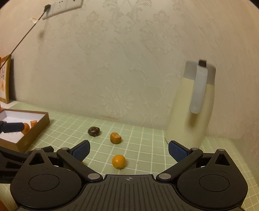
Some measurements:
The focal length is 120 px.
- Which is at less depth: the dark round fruit at (93, 131) or the round orange fruit at (118, 162)?
= round orange fruit
- open gripper how much for the dark round fruit at (93, 131) in cm? Just the number.
= 4.0
- Estimate, in the real 3D scene, the distance from the brown box at (36, 130) to the round orange fruit at (118, 162). (in cm) Just the number.
= 29.9
- Looking at this photo, what's the depth of the brown box at (36, 130) in cm? Just the number.
= 31.6
